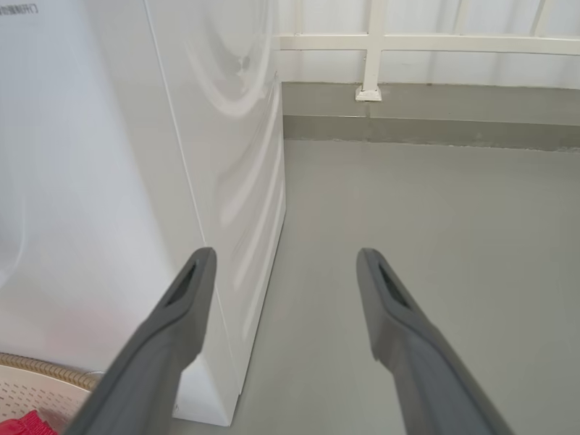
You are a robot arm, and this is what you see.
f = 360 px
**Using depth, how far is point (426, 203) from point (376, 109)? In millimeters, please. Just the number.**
322

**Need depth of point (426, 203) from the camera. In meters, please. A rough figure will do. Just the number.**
0.75

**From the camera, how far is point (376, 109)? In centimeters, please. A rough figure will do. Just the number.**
94

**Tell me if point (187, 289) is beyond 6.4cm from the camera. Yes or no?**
Yes

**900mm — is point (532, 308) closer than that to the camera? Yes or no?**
Yes

